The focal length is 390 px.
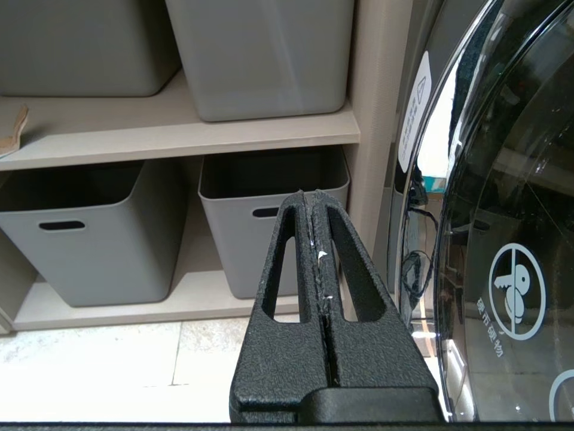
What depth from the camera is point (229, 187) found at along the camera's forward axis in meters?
0.801

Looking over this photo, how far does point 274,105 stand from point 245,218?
0.198m

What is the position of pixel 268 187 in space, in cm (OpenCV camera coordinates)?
(-4.2, -6.0, 82.9)

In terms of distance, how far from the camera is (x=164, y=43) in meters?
0.653

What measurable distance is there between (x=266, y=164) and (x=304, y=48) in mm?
315

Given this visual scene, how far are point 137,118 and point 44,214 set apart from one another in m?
0.224

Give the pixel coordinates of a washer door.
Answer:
(539, 209)

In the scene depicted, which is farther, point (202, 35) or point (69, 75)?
point (69, 75)

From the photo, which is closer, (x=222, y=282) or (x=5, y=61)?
(x=5, y=61)

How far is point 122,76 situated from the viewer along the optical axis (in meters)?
0.633

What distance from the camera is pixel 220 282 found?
2.818 feet

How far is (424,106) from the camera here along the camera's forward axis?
0.945 ft

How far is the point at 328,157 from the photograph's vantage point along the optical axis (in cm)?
73.6

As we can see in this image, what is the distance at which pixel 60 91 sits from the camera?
0.664 meters

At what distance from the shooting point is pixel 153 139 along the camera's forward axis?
565mm

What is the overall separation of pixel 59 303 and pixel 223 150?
56.5 cm

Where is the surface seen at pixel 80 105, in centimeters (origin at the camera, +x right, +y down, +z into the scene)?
(-35.5, -18.9, 64.9)

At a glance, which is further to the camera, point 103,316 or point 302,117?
point 103,316
